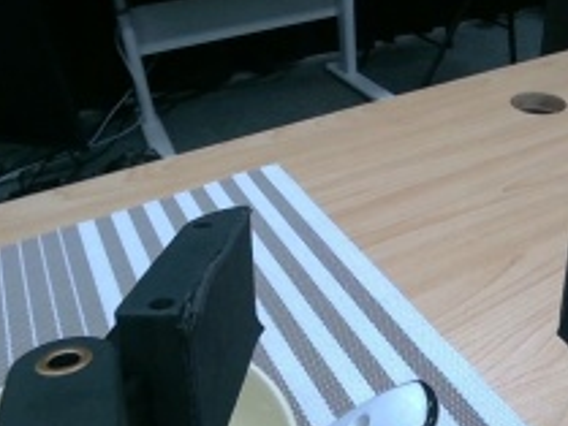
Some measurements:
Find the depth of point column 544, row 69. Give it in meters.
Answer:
about 0.576m
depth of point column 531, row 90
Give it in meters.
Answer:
about 0.535m
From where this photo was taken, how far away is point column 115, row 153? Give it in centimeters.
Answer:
about 198.0cm
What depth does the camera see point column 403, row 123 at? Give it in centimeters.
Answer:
about 50.6cm
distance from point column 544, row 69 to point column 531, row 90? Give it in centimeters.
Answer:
about 6.0cm
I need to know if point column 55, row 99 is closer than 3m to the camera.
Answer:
yes
